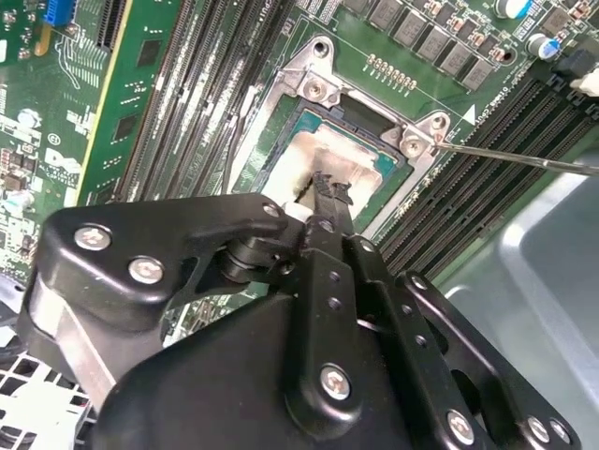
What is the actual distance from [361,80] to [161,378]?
12.5 centimetres

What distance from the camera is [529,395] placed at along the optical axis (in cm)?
9.0

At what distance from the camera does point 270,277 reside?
0.367 ft

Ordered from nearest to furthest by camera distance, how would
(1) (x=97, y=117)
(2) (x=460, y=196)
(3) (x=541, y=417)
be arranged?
(3) (x=541, y=417) → (1) (x=97, y=117) → (2) (x=460, y=196)

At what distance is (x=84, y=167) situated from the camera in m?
0.129

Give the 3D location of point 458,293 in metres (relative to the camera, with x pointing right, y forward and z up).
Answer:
(0.083, 0.191, -0.036)

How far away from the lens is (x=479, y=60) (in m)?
0.134

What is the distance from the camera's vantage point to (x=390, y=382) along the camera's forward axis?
7.8cm

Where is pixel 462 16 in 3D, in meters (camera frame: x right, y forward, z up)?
(0.057, 0.128, 0.072)

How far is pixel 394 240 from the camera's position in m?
0.184

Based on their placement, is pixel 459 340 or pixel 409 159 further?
pixel 409 159

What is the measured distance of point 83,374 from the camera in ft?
0.209

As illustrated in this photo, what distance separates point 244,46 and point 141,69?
0.037m

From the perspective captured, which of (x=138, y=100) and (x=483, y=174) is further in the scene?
(x=483, y=174)

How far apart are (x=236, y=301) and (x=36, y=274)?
15.0 cm

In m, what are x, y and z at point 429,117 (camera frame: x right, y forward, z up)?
(0.053, 0.148, 0.042)

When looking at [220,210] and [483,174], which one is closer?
[220,210]

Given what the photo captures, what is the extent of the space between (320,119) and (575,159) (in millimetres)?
112

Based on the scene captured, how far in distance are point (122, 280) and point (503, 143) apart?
0.152m

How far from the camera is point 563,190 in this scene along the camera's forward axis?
0.163 meters

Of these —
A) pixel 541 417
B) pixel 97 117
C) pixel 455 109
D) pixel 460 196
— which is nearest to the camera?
pixel 541 417

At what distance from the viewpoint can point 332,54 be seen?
13.6cm

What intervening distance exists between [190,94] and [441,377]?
0.129 meters
